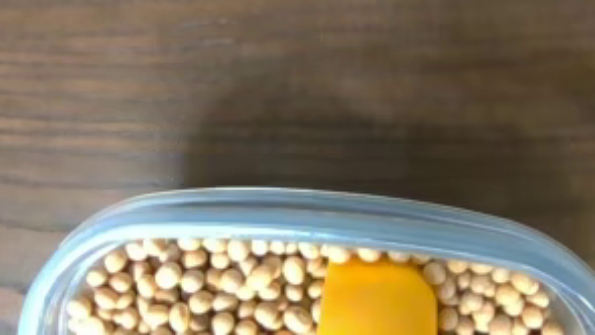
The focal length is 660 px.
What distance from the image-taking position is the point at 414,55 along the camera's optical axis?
223 mm

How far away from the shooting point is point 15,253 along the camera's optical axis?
25.2 centimetres

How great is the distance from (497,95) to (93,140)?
0.477 feet

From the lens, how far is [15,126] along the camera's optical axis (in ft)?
0.804

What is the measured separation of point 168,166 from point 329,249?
0.086 m

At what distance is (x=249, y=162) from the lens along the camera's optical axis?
23.6 centimetres

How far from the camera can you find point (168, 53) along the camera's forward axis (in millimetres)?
234

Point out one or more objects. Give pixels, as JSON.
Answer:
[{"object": "clear tub", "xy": [313, 204]}]

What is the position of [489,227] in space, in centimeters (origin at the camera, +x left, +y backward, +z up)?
(-4.7, -16.3, -1.5)

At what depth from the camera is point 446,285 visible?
183mm

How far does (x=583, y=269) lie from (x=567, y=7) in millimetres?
99

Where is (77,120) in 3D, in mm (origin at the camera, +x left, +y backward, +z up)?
(81, -242, 18)

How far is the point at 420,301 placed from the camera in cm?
17.7

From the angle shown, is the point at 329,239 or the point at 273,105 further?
the point at 273,105

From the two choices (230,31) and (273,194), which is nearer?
(273,194)

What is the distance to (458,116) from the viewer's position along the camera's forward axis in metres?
0.224

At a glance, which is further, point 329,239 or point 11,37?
point 11,37

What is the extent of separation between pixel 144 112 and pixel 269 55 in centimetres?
5.0
